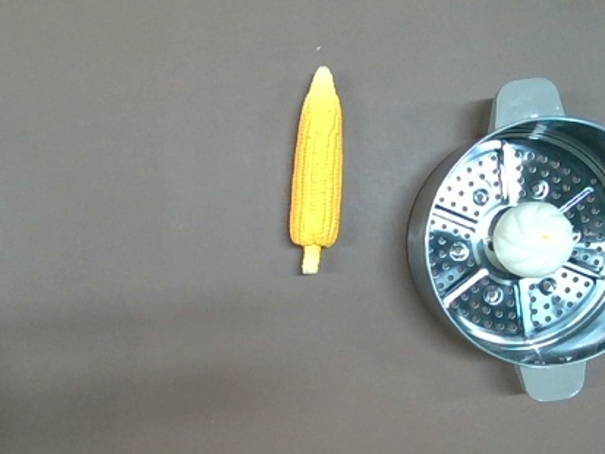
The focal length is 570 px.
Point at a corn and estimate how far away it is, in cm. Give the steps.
Location: (317, 163)
Edge pixels: (312, 273), (323, 65)
Span in pixels = √((323 − 312)² + (273 − 65)²) = 208 px
Physical span ≈ 20.8 cm
Distance from the camera = focal length × physical span / span in pixels = 570 × 20.8 / 208 = 57.0 cm
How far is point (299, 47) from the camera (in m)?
0.590
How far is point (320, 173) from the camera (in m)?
0.556
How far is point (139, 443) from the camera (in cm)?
62.5
